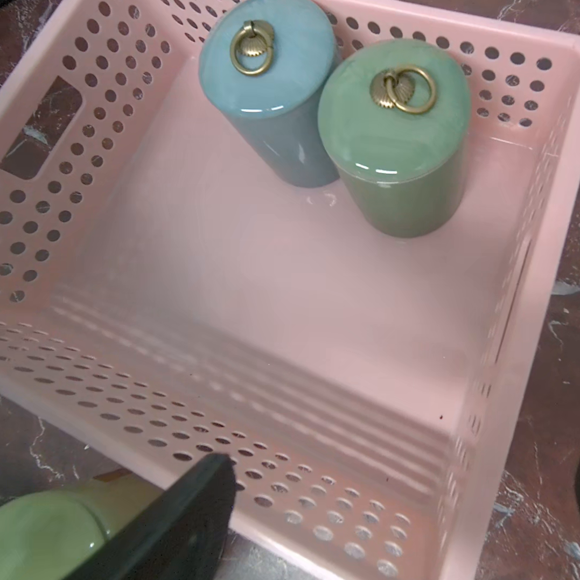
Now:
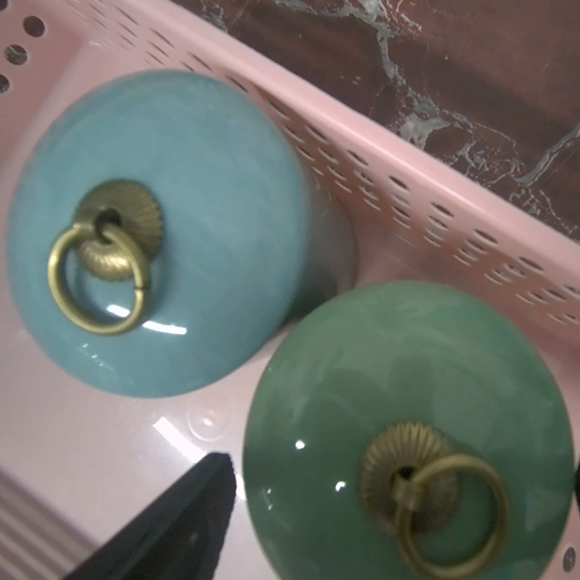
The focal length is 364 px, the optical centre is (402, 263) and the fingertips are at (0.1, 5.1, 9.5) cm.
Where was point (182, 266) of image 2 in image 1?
[284, 45]
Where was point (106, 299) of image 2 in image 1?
[253, 63]
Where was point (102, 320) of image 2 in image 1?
[253, 69]
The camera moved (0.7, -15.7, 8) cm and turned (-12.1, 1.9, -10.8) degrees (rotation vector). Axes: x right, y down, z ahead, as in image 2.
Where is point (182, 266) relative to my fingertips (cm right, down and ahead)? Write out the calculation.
In image 1: (284, 45)
Lens distortion: small, but non-square pixels can throw off triangulation
Estimated depth ≈ 8.4 cm
Right of the camera = (x - centre x) · depth / focal length = (182 - 402) · 8.4 / 364 = -5.1 cm
Down from the camera = (y - centre y) · depth / focal length = (266 - 263) · 8.4 / 364 = 0.1 cm
Offset = (right, down, depth) - fingertips = (-5.1, 0.1, 8.4) - (0.1, 5.1, 9.5) = (-5.2, -5.0, -1.1) cm
Between the fingers? no
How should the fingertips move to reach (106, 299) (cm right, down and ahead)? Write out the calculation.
In image 1: (253, 63)
Lens distortion: small, but non-square pixels can throw off triangulation
Estimated depth ≈ 8.3 cm
Right of the camera = (x - centre x) · depth / focal length = (106 - 402) · 8.3 / 364 = -6.7 cm
Down from the camera = (y - centre y) · depth / focal length = (299 - 263) · 8.3 / 364 = 0.8 cm
Offset = (right, down, depth) - fingertips = (-6.7, 0.8, 8.3) - (0.1, 5.1, 9.5) = (-6.8, -4.3, -1.2) cm
Between the fingers? no
